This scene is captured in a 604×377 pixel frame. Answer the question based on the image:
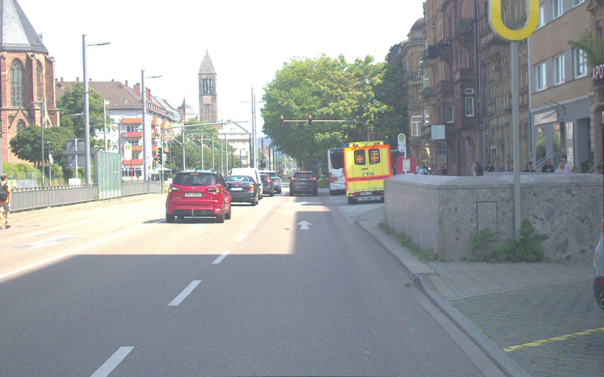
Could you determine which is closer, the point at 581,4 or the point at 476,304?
the point at 476,304

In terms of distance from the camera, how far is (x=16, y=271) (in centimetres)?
1679

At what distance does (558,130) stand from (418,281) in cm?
4478

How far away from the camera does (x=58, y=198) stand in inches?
1854

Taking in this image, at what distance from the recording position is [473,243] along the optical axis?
16890 mm

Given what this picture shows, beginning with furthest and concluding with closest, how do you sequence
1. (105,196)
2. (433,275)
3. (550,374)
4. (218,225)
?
(105,196), (218,225), (433,275), (550,374)

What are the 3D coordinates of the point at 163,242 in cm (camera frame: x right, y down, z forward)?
(-301, 126, 2375)

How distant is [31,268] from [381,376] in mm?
10536

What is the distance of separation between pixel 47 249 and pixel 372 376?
14962mm

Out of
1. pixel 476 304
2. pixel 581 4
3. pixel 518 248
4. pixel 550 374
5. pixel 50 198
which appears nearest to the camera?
pixel 550 374

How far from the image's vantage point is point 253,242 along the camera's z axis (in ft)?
77.8

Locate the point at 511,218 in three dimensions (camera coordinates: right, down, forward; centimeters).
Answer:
(331, 53, 1690)

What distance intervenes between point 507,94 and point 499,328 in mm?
64783

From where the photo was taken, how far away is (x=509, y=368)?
8261 millimetres

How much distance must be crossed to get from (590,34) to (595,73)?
6901 mm

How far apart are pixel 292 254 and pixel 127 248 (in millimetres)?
3653

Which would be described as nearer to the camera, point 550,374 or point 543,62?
point 550,374

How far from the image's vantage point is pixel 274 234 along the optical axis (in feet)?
87.4

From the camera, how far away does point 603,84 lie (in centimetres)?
4835

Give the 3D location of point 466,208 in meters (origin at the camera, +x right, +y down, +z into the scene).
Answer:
(2.61, 0.37, 16.91)

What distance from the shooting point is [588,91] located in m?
51.7

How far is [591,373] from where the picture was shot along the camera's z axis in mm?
8095

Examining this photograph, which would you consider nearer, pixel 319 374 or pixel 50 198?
pixel 319 374
